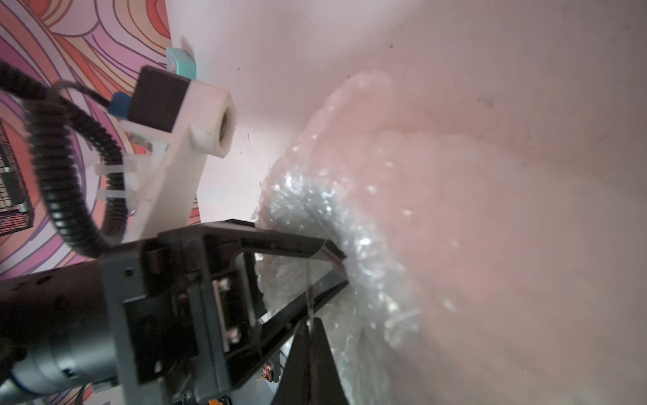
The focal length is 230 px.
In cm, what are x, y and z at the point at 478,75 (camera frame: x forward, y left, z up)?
(11.8, -8.5, 6.2)

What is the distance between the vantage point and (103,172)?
0.423ft

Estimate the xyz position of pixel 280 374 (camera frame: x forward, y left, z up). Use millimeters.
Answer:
(363, 56, -257)

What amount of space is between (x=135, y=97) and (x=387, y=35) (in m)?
0.16

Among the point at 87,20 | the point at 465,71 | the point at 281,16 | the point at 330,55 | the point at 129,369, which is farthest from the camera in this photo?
the point at 87,20

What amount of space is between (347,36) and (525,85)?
11.9 centimetres

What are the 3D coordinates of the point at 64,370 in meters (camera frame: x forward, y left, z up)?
(0.107, 0.119, -0.074)

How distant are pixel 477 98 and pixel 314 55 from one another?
136mm

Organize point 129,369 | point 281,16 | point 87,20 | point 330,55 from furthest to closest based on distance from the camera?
1. point 87,20
2. point 281,16
3. point 330,55
4. point 129,369

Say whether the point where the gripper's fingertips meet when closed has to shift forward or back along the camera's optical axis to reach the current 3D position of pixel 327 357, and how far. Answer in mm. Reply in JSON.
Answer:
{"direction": "back", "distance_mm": 23}

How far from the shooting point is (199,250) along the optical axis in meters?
0.10

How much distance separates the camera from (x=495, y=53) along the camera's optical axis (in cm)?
11.1

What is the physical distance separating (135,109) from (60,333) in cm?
10.9

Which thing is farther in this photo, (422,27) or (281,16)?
(281,16)

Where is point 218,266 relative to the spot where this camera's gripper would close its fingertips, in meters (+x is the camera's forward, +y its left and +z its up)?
(0.011, 0.046, 0.023)

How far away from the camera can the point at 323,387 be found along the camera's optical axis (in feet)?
0.20

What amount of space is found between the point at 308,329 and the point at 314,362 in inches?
0.65

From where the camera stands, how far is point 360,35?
16.3cm

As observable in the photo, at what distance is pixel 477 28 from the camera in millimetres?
115

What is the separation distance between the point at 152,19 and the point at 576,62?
693 millimetres

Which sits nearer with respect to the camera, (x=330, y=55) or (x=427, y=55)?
(x=427, y=55)

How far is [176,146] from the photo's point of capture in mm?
126

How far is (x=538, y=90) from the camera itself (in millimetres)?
103

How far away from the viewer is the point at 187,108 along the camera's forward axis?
0.13 meters

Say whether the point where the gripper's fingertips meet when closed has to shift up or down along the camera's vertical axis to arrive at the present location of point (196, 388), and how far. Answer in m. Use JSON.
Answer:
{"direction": "down", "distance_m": 0.025}

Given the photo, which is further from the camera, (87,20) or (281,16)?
(87,20)

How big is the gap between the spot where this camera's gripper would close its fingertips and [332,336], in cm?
2.8
